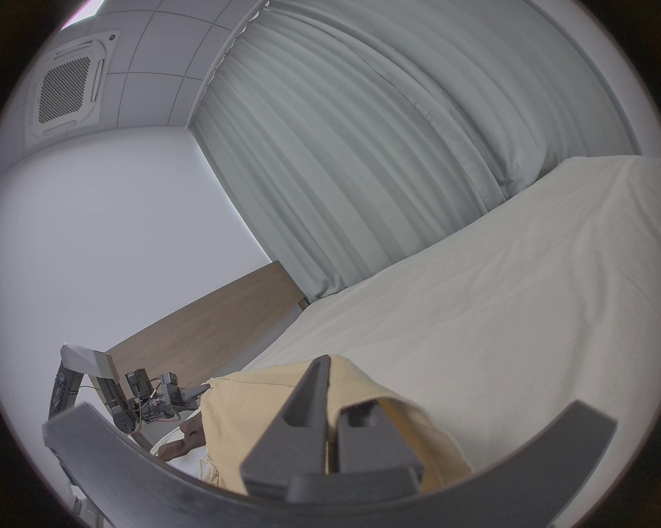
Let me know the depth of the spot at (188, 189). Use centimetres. 120.6 centimetres, roughly.
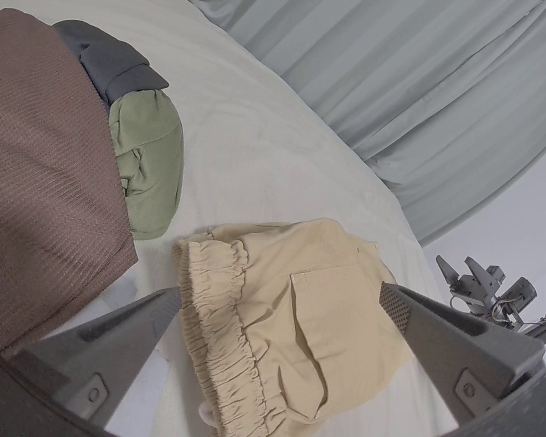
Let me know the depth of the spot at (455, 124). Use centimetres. 98.5 centimetres, roughly.
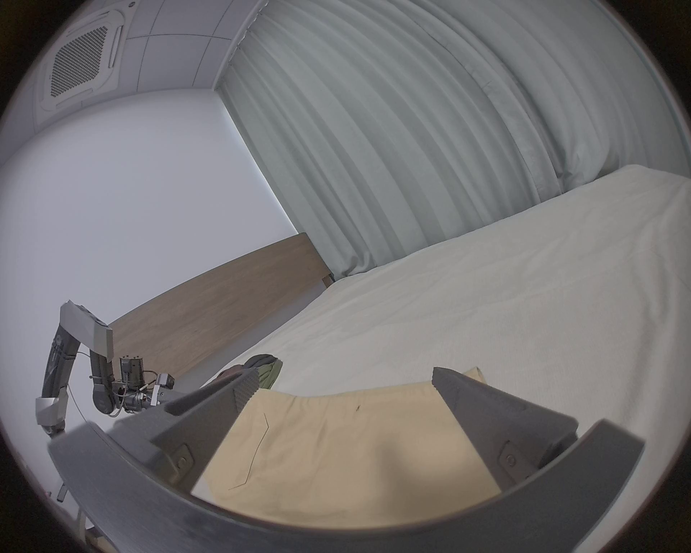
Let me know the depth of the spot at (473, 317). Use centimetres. 28.0 centimetres, roughly.
